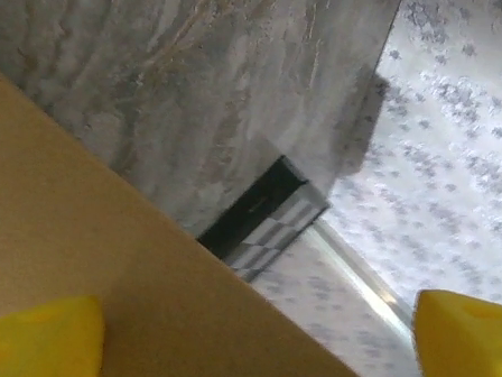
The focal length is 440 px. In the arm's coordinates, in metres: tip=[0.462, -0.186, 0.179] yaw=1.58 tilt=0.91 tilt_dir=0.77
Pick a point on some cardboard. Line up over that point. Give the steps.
Cardboard: at (25, 222)
Spot straight below the gripper: (254, 316)
Offset right in the picture ~ -0.028 m
Offset up in the picture ~ -0.003 m
Picture right, in the arm's axes = (cos(yaw), sin(yaw)) = (cos(1.58), sin(1.58)) = (-0.009, 1.000)
Picture up, in the arm's axes = (-sin(yaw), cos(yaw)) = (-1.000, -0.009)
Move = offset right * picture right + offset up * picture up = -0.028 * (-0.009, 1.000) + (-0.003) * (-1.000, -0.009) = (0.003, -0.028) m
New position = tip + move = (0.462, -0.186) + (0.003, -0.028) = (0.465, -0.214) m
Distance to move = sqrt(0.003**2 + (-0.028)**2) = 0.028 m
Lined up before the move (within 0.02 m)? 0.028 >= 0.02, so no
